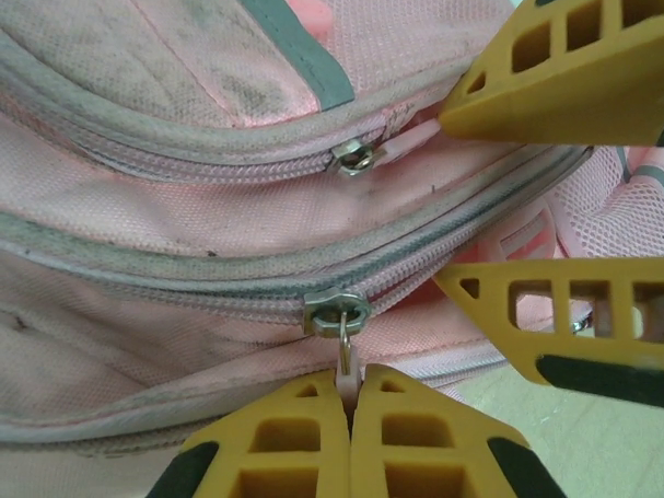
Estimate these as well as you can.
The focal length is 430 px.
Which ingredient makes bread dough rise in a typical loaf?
Yeast
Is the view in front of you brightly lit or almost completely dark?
Brightly lit
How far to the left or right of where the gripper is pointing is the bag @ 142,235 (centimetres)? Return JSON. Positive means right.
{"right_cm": -3.8}
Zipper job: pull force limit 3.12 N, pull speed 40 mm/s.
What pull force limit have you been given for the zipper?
The pull force limit is 3.12 N.
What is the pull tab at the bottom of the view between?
The pull tab is between the two yellow gripper fingers at the bottom.
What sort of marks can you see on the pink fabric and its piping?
Dark, grimy stains
